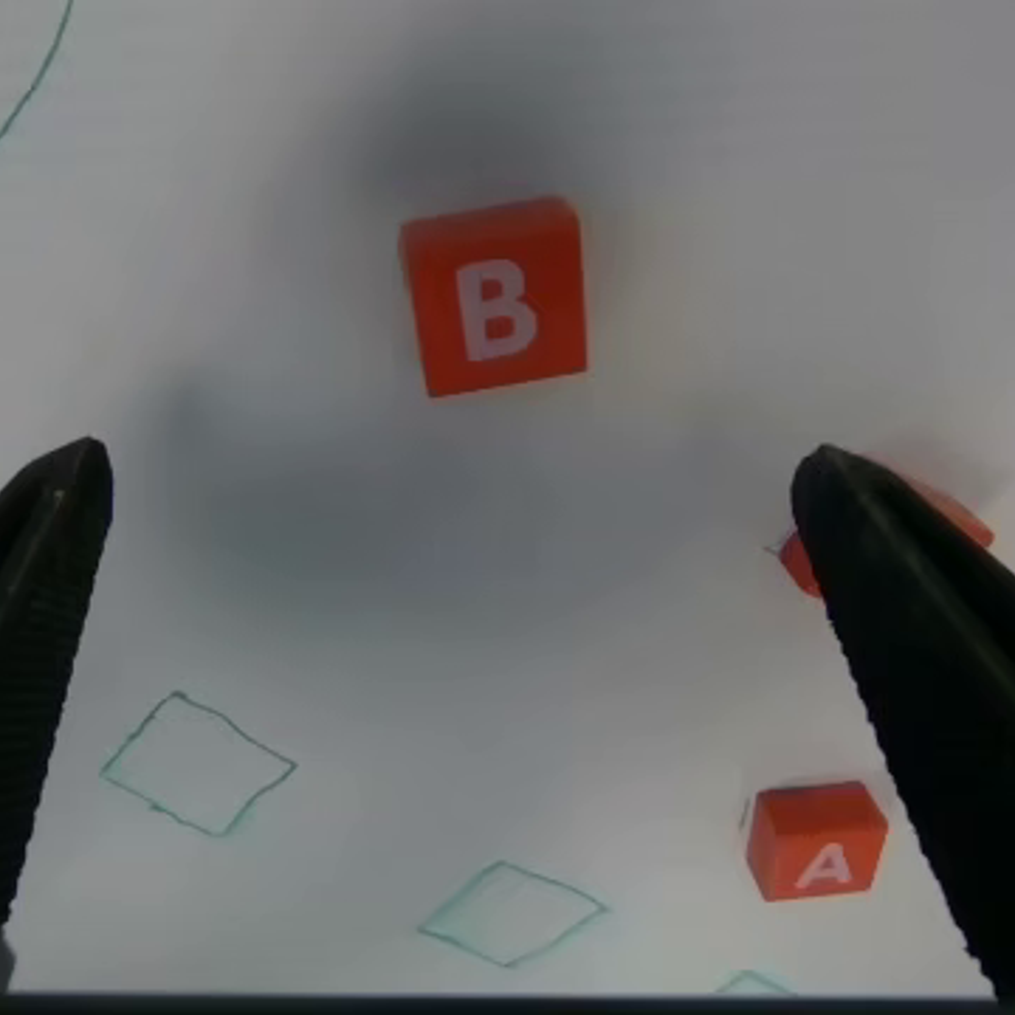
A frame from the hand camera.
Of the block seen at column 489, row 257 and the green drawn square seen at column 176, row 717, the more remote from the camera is the green drawn square.
